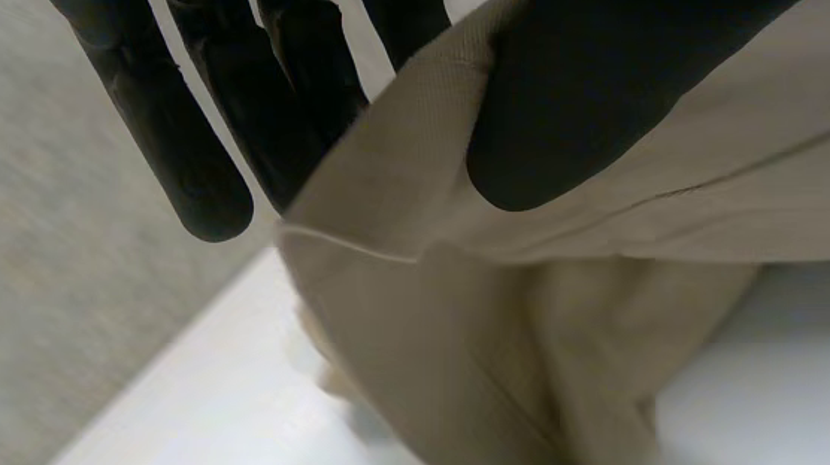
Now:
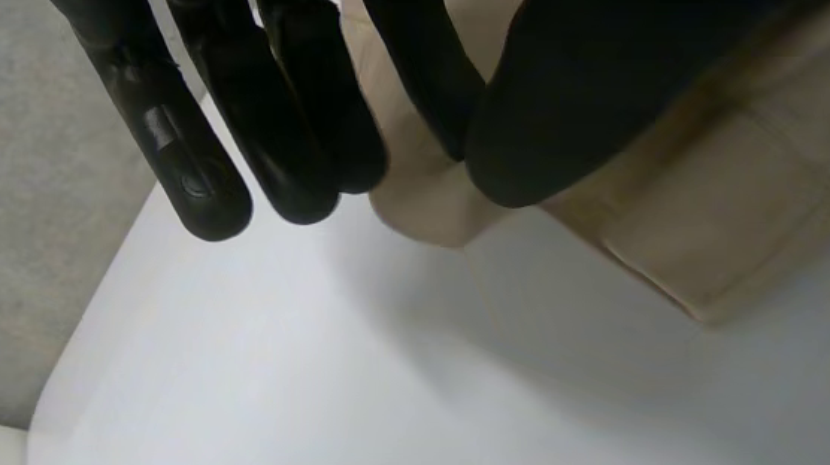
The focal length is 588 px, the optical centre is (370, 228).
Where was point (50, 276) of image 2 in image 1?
[33, 421]
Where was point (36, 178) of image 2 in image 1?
[57, 329]
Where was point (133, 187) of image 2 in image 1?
[140, 355]
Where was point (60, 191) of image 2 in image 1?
[73, 345]
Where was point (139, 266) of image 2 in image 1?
[120, 440]
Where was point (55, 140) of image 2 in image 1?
[86, 300]
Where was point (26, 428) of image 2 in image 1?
out of view
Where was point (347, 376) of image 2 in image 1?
out of view
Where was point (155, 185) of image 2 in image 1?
[160, 358]
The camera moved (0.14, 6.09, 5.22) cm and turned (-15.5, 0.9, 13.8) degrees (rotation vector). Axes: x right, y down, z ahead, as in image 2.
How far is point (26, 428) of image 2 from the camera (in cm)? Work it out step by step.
In image 1: out of view, so can't triangulate
Depth by eye ≈ 58.6 cm
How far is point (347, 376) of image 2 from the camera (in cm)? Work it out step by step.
In image 1: out of view, so can't triangulate
Depth by eye ≈ 21.8 cm
